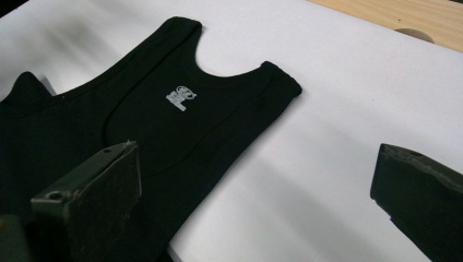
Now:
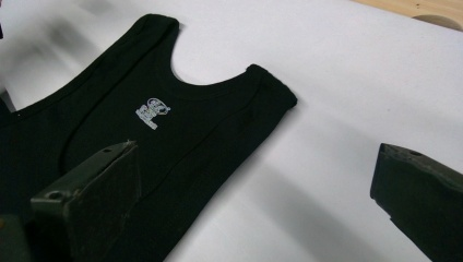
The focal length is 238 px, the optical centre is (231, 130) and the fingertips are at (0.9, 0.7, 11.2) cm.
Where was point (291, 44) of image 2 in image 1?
[297, 46]
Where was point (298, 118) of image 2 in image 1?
[302, 104]
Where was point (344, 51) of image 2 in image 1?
[340, 53]
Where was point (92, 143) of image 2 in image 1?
[129, 121]
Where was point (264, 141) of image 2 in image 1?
[273, 122]
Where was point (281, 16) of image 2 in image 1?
[289, 23]
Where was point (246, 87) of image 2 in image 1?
[260, 79]
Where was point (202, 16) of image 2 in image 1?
[222, 21]
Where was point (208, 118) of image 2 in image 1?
[228, 102]
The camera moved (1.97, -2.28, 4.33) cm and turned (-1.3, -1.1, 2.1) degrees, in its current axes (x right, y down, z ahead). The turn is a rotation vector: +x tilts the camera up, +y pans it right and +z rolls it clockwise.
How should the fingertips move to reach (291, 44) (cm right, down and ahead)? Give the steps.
Same point in image 1: (297, 46)
Lens distortion: small
With the camera's turn undone = (297, 46) rotated by (1.3, 1.1, -2.1) degrees = (299, 37)
Shift in x = 299 - 291 = 8 px, too small to triangulate
Estimated depth ≈ 20.7 cm
Right of the camera = (x - centre x) * depth / focal length = (291 - 231) * 20.7 / 238 = 5.2 cm
Down from the camera = (y - centre y) * depth / focal length = (44 - 130) * 20.7 / 238 = -7.5 cm
From the fingertips = (right, down, depth) - fingertips = (5.2, -7.5, 20.7) - (0.9, 0.7, 11.2) = (4.3, -8.2, 9.5) cm
Would closing now pinch that exact spot? no
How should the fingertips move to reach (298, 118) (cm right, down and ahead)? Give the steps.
Same point in image 1: (302, 104)
Lens distortion: small
With the camera's turn undone = (302, 104) rotated by (1.3, 1.1, -2.1) degrees = (306, 96)
Shift in y = 96 - 118 = -22 px
Pixels from centre = 96 - 130 = -34 px
Depth = (focal length * move down - pixels from centre * move ahead) / shift = (238 * (-2.28) - (-34) * 4.33) / (-22) = (-542.64 - (-147.22)) / (-22) = -395.42 / (-22) = 18.0 cm
Right of the camera = (x - centre x) * depth / focal length = (298 - 231) * 18.0 / 238 = 5.1 cm
Down from the camera = (y - centre y) * depth / focal length = (118 - 130) * 18.0 / 238 = -0.9 cm
From the fingertips = (right, down, depth) - fingertips = (5.1, -0.9, 18.0) - (0.9, 0.7, 11.2) = (4.2, -1.6, 6.8) cm
Would closing now pinch that exact spot? no
